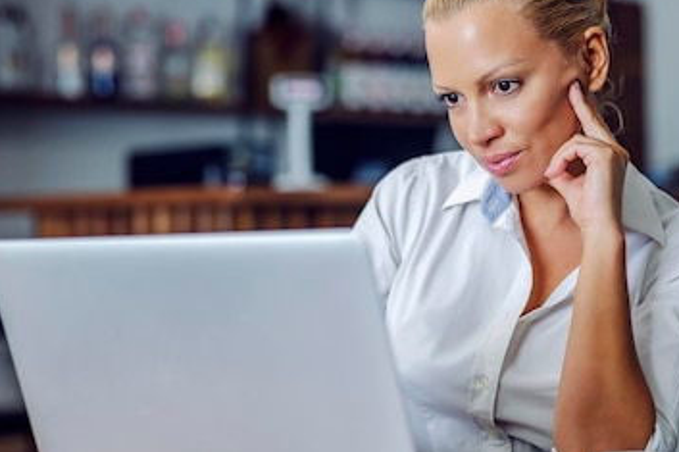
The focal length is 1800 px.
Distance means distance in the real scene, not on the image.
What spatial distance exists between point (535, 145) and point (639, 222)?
0.14 m

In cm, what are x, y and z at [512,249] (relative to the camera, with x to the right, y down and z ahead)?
(19, 3, 200)

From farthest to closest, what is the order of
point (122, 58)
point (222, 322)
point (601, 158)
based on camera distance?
1. point (122, 58)
2. point (601, 158)
3. point (222, 322)

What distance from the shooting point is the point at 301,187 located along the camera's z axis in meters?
4.43

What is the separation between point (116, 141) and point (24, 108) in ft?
1.28

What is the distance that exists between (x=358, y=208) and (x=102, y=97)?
188 centimetres

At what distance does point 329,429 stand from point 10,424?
160 inches

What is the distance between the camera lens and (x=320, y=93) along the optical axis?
470 centimetres

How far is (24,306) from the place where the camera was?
147 cm

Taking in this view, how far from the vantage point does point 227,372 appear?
53.4 inches

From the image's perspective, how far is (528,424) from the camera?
6.31 ft

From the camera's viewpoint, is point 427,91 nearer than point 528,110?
No

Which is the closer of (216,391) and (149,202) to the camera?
(216,391)

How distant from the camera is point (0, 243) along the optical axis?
58.3 inches

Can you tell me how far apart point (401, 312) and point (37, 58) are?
13.9 feet

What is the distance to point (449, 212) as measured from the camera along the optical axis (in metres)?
2.04

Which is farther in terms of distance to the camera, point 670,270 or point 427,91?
point 427,91

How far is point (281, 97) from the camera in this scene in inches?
182

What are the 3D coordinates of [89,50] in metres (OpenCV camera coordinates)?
(-0.85, -0.59, 6.14)

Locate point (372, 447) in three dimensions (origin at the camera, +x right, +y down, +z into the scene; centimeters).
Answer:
(2, 16, 131)

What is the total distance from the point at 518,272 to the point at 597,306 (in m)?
0.22

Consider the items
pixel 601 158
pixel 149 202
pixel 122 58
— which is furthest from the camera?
pixel 122 58

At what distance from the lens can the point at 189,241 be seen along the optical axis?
133 centimetres
